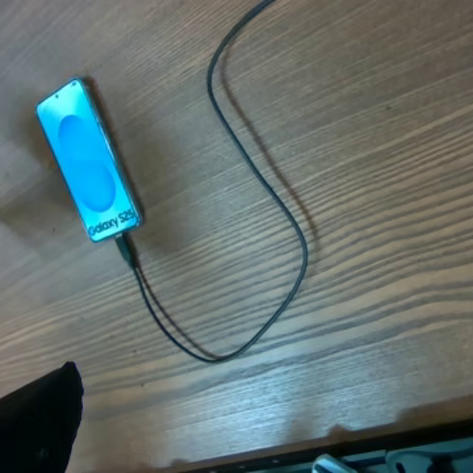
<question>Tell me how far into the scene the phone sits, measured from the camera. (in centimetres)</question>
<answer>About 39.8 cm</answer>
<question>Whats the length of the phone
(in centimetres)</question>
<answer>About 14.3 cm</answer>
